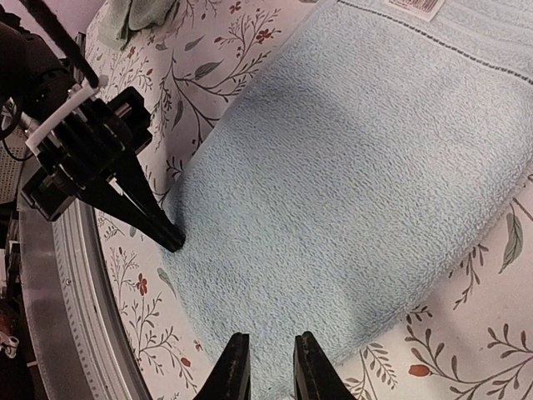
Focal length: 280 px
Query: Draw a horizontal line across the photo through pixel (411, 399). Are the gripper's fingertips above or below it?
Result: above
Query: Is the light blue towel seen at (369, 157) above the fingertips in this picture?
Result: yes
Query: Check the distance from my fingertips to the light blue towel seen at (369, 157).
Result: 97 millimeters
